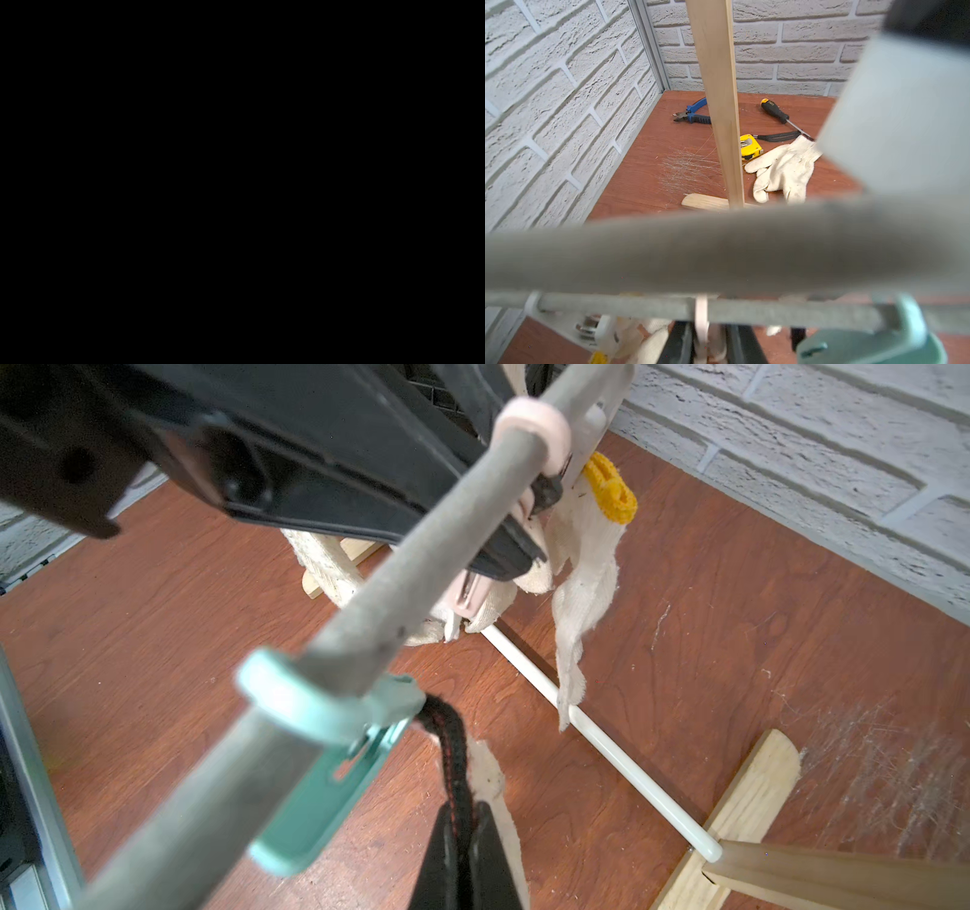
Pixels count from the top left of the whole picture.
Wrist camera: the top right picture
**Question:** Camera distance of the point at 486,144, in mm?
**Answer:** Estimated at 276 millimeters.

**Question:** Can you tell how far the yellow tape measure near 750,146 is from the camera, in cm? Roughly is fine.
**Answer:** 46 centimeters.

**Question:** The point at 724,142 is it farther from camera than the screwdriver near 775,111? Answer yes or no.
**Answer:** no

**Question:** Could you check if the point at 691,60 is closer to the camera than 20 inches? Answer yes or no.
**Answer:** no

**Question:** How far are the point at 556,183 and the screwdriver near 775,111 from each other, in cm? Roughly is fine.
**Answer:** Roughly 50 centimeters in a straight line.

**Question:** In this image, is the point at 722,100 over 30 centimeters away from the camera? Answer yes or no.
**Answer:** no

